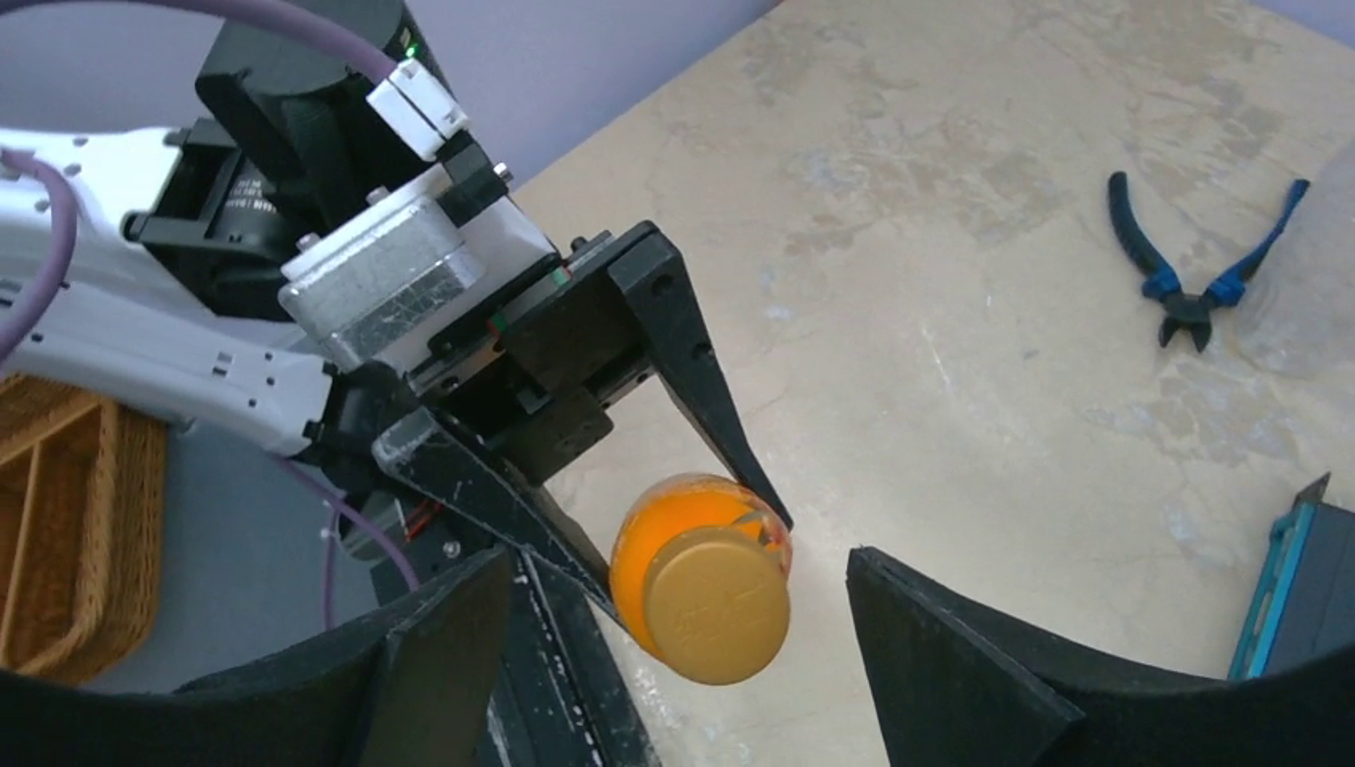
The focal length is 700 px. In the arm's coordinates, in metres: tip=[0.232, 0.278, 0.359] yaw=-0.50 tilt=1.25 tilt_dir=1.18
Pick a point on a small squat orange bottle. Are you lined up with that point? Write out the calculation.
Small squat orange bottle: pixel (703, 542)
Where the gripper would land if lowered straight down: (734, 605)
Error right in the image ≈ -0.006 m
Error up in the image ≈ 0.015 m
Image right, in the arm's axes = (cos(yaw), sin(yaw)) = (cos(-0.50), sin(-0.50)) = (0.878, -0.479)
Image up, in the arm's axes = (-sin(yaw), cos(yaw)) = (0.479, 0.878)
Move = error right * image right + error up * image up = -0.006 * (0.878, -0.479) + 0.015 * (0.479, 0.878) = (0.002, 0.016) m
New position = tip + move = (0.232, 0.278) + (0.002, 0.016) = (0.234, 0.294) m
Distance to move = sqrt(0.002^2 + 0.016^2) = 0.016 m
Lined up (within 0.02 m)? 0.016 < 0.02, so yes
